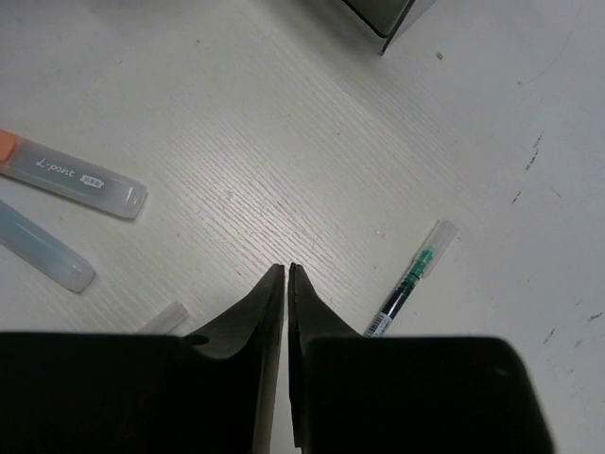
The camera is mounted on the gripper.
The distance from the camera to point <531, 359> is 26 cm.
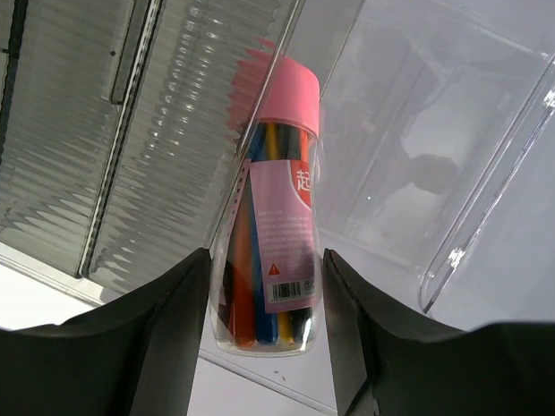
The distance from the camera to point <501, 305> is 37 cm.
